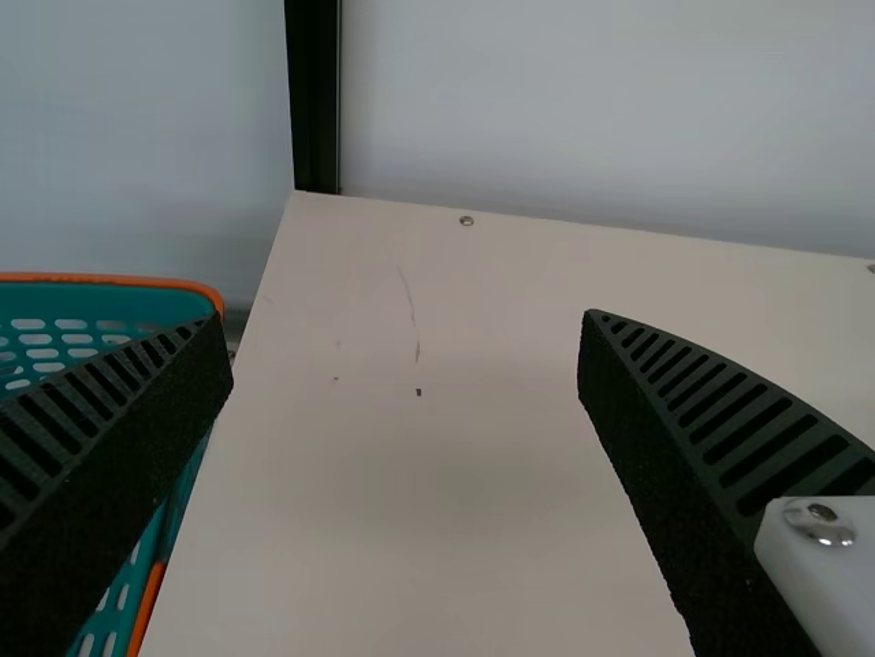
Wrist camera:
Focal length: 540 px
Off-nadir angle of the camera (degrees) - 43 deg
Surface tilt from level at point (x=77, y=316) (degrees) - 82 deg
